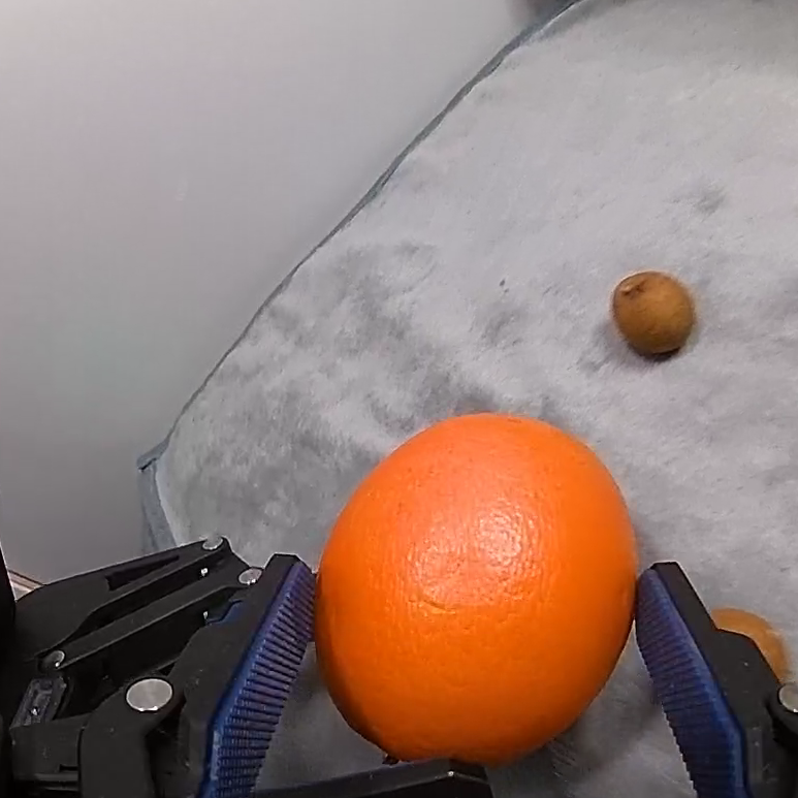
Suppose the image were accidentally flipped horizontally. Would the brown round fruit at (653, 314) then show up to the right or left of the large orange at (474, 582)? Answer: left
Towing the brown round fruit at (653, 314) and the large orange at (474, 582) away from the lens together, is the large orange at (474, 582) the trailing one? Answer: yes
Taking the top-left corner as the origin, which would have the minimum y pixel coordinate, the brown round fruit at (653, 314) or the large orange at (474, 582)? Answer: the brown round fruit
